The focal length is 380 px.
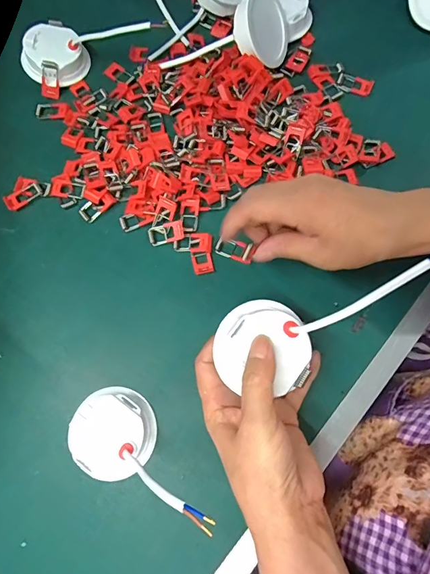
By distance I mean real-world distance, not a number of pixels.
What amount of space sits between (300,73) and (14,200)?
33.3 cm

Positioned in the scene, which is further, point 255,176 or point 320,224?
point 255,176

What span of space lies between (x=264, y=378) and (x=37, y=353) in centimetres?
21.9

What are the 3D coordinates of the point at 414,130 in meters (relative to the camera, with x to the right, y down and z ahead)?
(0.217, -0.170, 0.420)

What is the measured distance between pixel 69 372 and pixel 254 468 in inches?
7.71

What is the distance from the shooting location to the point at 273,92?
40.3 centimetres

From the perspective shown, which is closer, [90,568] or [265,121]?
[90,568]

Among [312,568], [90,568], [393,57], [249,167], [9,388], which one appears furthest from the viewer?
[393,57]

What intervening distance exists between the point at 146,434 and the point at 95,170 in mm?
258

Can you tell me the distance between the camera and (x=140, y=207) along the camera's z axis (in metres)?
0.376

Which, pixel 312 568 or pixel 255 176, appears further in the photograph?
pixel 255 176

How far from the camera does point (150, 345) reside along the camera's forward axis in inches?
13.82

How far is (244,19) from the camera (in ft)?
1.207

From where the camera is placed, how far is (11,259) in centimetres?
37.3

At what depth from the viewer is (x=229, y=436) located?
0.251 metres

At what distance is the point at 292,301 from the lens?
1.155ft

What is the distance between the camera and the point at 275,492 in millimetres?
225

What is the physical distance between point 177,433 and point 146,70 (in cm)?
37.4

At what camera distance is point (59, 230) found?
379 millimetres

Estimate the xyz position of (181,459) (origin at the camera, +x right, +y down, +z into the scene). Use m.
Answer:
(-0.028, 0.144, 0.320)

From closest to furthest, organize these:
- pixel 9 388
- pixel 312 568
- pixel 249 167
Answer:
pixel 312 568 < pixel 9 388 < pixel 249 167

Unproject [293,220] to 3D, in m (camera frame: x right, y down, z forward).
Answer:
(0.055, -0.046, 0.267)

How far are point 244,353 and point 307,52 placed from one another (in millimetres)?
353
